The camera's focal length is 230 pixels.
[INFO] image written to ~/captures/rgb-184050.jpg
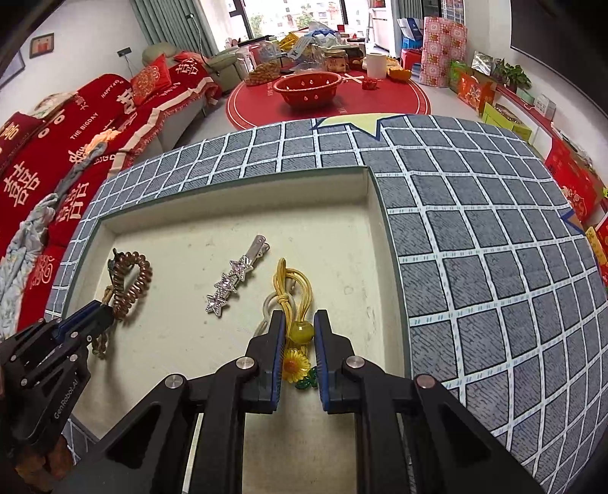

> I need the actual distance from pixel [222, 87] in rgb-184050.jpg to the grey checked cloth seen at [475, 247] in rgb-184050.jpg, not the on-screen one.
241.2 cm
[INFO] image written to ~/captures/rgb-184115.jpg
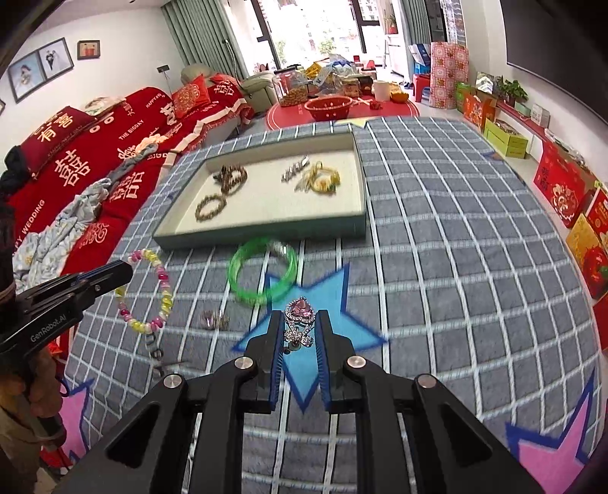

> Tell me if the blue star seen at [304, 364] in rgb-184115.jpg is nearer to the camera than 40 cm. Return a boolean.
True
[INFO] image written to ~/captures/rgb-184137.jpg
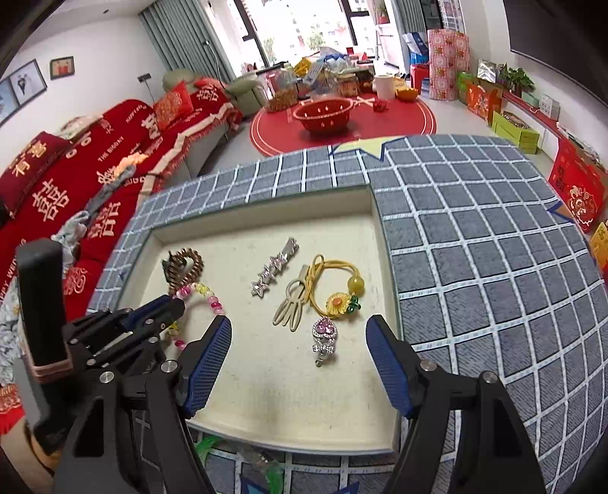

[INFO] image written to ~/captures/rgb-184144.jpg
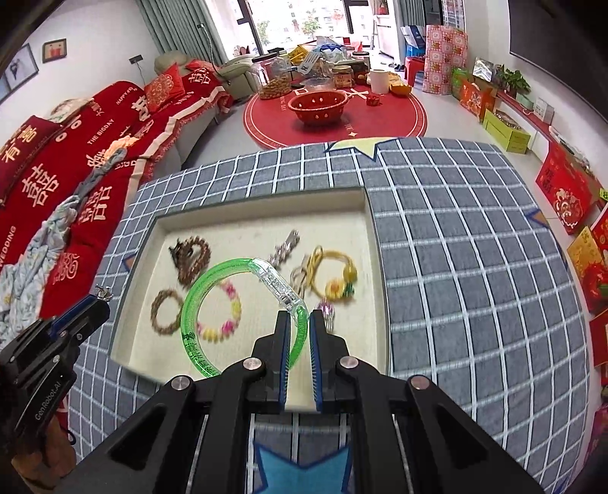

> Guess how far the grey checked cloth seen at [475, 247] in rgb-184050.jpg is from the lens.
13.8 cm
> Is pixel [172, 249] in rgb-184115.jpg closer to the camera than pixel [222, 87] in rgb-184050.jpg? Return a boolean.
True
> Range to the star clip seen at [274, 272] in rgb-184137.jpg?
20.7 cm
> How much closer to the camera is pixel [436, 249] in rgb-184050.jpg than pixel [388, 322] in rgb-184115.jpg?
3.8 cm
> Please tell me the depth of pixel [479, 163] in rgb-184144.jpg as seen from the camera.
26.4 cm
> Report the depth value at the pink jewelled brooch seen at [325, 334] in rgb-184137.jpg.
15.9 cm
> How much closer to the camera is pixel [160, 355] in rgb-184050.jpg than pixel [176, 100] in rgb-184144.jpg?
117.7 cm
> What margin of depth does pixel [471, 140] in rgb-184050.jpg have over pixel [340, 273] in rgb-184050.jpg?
5.1 cm
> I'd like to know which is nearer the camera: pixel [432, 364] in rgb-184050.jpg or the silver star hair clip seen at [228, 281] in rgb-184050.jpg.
Pixel [432, 364] in rgb-184050.jpg
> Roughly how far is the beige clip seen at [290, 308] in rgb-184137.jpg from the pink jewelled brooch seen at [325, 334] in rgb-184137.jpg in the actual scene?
4.0 cm
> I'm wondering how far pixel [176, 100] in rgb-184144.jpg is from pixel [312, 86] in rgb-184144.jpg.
123.5 cm
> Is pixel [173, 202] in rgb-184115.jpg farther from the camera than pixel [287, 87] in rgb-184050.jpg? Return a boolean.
False
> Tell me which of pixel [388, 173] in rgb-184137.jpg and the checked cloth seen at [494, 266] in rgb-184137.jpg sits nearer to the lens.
The checked cloth seen at [494, 266] in rgb-184137.jpg
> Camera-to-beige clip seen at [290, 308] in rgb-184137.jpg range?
18.6 cm
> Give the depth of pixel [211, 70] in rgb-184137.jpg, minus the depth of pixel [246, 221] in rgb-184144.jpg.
185.9 cm
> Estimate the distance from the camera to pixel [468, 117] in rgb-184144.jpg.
126.1 cm
